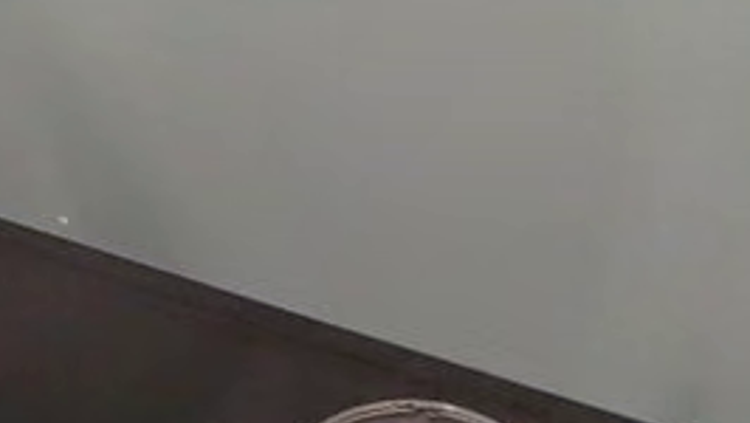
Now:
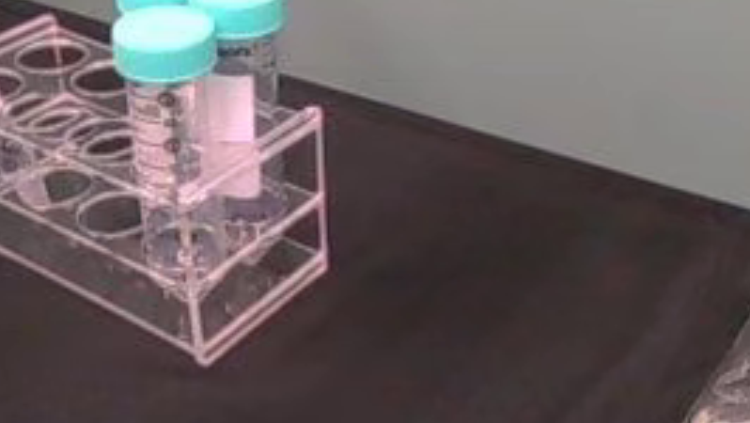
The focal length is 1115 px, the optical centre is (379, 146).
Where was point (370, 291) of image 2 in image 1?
out of view
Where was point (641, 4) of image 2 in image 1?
[360, 70]
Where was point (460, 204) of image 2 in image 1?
[75, 362]
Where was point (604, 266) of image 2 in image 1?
out of view
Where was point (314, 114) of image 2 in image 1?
out of view
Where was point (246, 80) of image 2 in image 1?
out of view
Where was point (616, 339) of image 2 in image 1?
out of view
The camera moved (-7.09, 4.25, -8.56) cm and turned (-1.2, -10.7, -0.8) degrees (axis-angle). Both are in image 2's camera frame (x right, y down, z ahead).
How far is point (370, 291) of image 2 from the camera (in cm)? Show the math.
Match in image 1: out of view, so can't triangulate
Depth by eye ~ 44.6 cm
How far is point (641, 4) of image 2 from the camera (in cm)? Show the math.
Match in image 1: (360, 70)
Lens distortion: small
Corrected for the turn = (360, 70) rotated by (1.2, 10.7, 0.8) degrees = (571, 46)
Shift in x = 571 - 641 = -70 px
Pixels from centre = 571 - 379 = 192 px
Depth = (focal length * move right - pixels from centre * move ahead) / shift = (1115 * (-7.09) - 192 * (-8.56)) / (-70) = (-7905.35 - (-1643.52)) / (-70) = -6261.83 / (-70) = 89.5 cm
